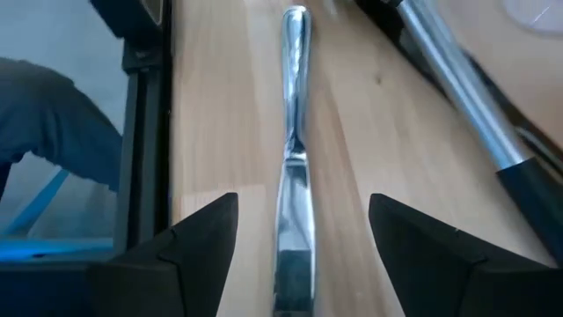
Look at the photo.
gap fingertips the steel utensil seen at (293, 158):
5 centimeters
